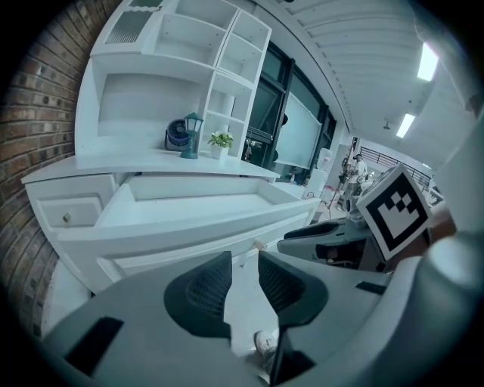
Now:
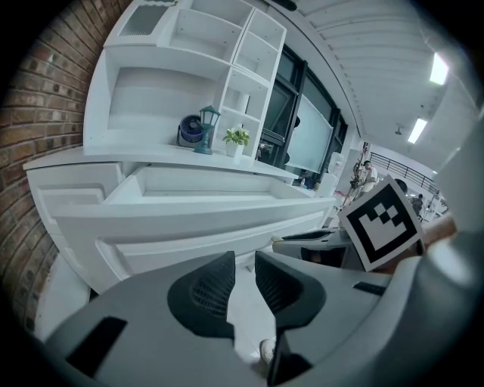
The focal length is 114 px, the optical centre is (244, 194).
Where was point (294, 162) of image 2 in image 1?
[283, 159]
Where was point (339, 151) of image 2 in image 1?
[327, 147]
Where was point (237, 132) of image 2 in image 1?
[221, 135]
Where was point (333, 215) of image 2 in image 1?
[322, 209]
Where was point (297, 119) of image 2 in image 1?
[285, 116]
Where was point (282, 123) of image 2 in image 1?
[270, 121]
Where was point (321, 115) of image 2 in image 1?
[309, 112]
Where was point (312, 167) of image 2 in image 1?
[302, 163]
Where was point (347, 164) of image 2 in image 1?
[336, 159]
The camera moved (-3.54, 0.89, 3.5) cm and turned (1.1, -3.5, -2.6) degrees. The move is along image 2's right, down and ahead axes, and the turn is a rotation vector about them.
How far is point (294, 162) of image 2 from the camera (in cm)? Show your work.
In image 1: (283, 159)
Lens distortion: small
Without the rotation = (283, 159) rotated by (-1.1, 3.5, 2.6) degrees = (292, 163)
Shift in x = 292 - 294 = -2 px, too small to triangulate
Depth ≈ 198.8 cm
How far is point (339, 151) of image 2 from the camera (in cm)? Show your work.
In image 1: (327, 147)
Lens distortion: too large to triangulate
Depth ≈ 277.6 cm
